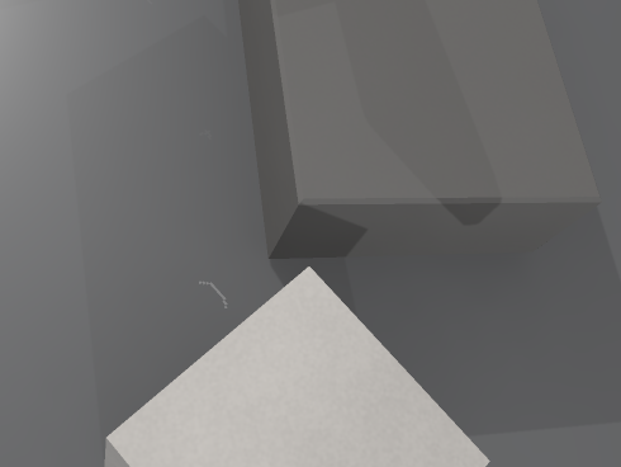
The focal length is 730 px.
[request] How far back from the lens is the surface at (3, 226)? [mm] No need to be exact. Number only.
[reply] 140
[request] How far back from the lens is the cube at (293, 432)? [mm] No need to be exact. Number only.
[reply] 100
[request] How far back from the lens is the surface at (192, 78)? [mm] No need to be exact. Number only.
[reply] 165
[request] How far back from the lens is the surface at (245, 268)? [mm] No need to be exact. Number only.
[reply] 150
